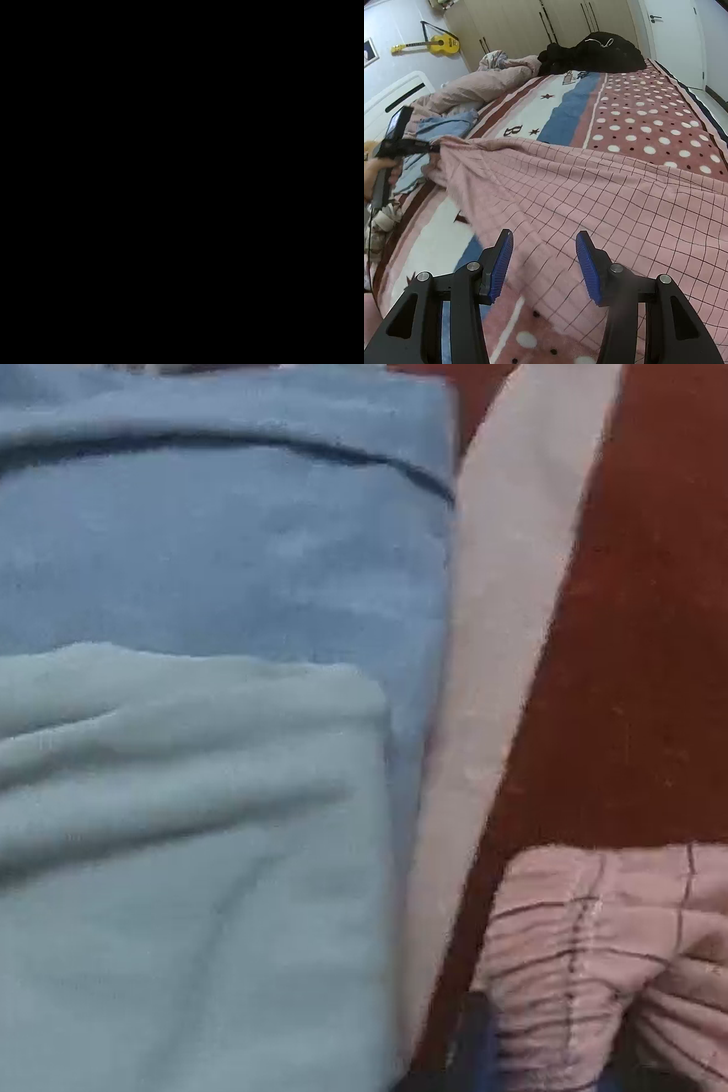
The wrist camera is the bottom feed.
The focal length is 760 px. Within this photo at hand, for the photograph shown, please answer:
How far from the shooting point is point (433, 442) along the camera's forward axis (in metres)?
0.237

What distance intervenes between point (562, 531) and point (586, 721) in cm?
9.3

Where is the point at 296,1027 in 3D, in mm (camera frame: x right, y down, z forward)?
(-16, 60, 145)

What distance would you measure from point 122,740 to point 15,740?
0.028 m

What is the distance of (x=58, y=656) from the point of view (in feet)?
0.572

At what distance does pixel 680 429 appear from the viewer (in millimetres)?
306

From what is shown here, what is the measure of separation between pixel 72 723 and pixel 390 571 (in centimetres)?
9.8

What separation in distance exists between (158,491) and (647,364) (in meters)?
0.282

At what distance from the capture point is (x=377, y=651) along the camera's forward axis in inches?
7.72

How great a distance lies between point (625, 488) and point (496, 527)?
0.058 metres

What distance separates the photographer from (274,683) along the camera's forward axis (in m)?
0.169

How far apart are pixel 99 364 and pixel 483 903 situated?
35.8 centimetres

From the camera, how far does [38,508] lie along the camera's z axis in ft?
0.680

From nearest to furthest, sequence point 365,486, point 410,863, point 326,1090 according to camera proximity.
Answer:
point 326,1090, point 410,863, point 365,486

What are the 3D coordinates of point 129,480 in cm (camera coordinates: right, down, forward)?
(-7.3, -7.4, 21.0)

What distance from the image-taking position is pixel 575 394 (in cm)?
33.7

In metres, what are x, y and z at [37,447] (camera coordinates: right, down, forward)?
(-0.111, -0.093, 0.219)

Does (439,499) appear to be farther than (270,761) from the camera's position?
Yes

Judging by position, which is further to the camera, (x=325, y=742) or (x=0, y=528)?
(x=0, y=528)

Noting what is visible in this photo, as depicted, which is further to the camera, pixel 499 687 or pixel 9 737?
pixel 499 687

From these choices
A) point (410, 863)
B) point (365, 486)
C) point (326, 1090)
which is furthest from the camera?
point (365, 486)

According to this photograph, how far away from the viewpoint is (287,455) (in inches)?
8.58

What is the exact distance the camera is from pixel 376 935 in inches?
6.11
